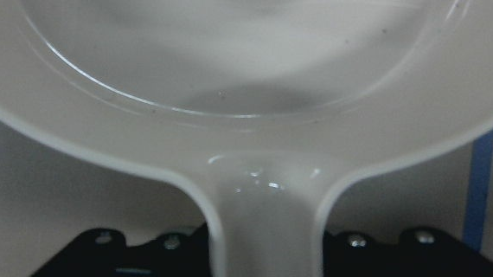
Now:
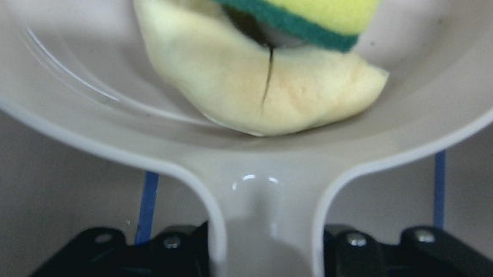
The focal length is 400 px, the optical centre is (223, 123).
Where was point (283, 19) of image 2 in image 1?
out of view
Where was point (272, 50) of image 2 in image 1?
out of view
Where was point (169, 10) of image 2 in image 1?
out of view
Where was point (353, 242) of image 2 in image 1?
on the gripper
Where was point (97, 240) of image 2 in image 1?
on the gripper
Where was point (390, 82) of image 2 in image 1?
out of view
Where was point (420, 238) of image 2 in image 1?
on the gripper
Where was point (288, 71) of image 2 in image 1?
out of view
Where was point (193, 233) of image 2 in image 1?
on the gripper
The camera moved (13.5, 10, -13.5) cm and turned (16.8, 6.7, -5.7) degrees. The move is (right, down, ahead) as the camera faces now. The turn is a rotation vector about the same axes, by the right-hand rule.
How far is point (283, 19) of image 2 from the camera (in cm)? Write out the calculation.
In image 1: out of view, so can't triangulate
Depth ≈ 13.3 cm
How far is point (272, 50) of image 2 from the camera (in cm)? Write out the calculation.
In image 1: out of view, so can't triangulate
Depth ≈ 14.8 cm
